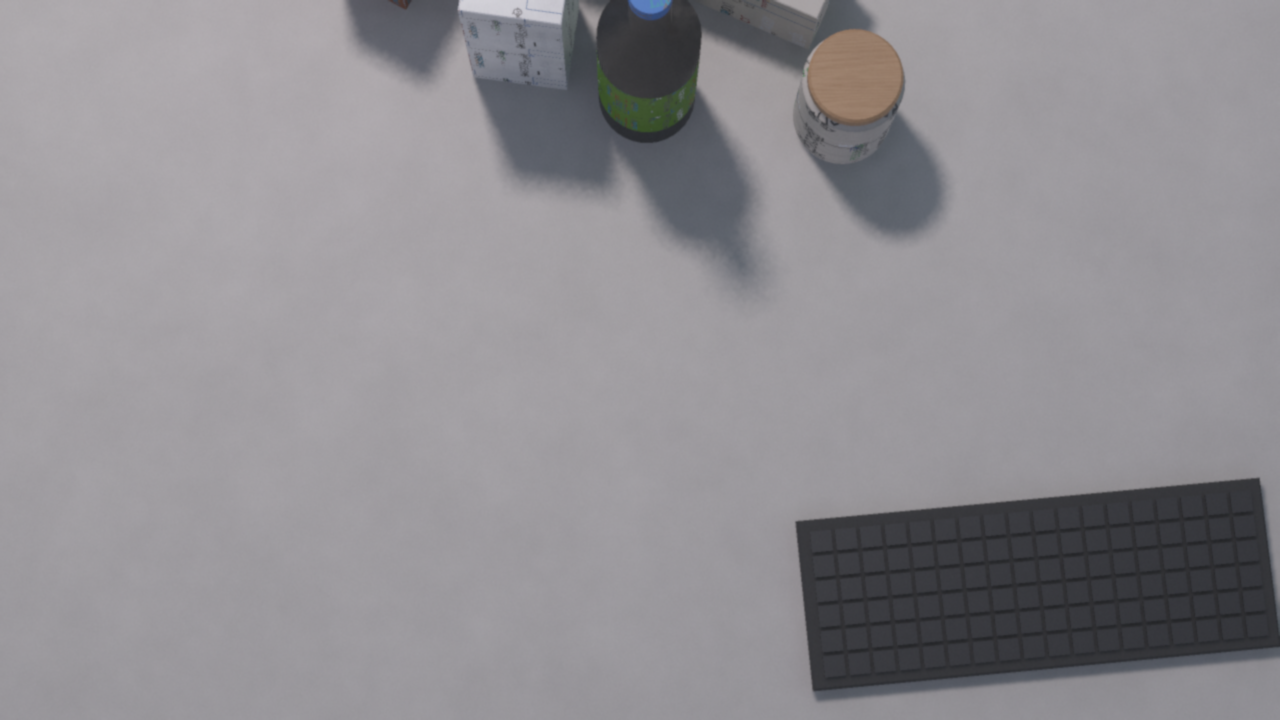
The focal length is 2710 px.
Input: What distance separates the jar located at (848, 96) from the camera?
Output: 199 cm.
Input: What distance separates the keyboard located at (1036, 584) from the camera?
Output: 206 cm.
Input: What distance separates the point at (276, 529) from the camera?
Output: 208 cm.
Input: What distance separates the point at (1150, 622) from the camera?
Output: 206 cm.
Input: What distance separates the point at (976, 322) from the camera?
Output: 210 cm.
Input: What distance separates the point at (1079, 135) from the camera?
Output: 212 cm.
